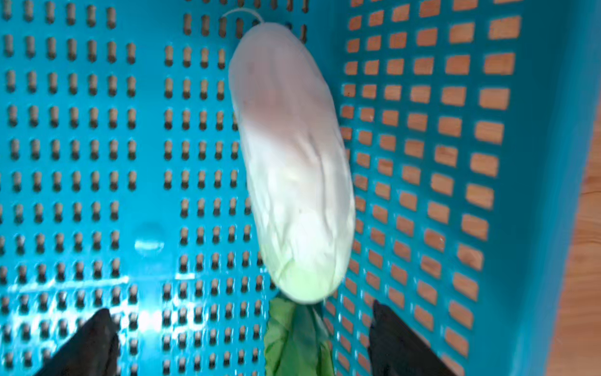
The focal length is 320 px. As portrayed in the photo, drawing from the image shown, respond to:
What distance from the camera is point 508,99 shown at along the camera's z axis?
11.5cm

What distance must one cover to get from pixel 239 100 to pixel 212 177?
2.01 inches

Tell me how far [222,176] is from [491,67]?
5.01 inches

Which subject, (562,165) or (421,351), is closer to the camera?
(421,351)

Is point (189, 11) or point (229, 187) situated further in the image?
point (229, 187)

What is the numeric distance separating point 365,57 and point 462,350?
0.398ft

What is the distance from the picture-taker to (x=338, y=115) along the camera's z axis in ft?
0.598

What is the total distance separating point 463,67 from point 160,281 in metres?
0.174

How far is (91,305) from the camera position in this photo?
0.170m

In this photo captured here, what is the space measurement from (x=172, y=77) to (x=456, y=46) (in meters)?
0.125

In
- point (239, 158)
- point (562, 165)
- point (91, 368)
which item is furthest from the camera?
point (239, 158)

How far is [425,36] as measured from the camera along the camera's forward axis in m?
0.135

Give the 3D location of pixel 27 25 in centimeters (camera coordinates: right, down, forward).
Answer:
(-12.5, -6.9, 12.1)

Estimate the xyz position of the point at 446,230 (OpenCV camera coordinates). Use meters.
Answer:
(0.054, 0.014, 0.140)

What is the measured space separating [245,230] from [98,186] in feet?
0.278

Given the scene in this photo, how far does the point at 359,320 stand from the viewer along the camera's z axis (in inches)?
7.31

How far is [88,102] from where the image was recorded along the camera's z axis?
140mm

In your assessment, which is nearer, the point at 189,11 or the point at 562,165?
the point at 562,165

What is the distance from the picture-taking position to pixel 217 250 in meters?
0.189

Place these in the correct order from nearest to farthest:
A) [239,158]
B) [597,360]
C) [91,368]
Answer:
[91,368] < [239,158] < [597,360]

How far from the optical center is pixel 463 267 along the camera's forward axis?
137mm

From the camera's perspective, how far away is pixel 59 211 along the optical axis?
0.500 feet

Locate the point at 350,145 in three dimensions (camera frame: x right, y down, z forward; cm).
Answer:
(2.5, -2.2, 17.7)
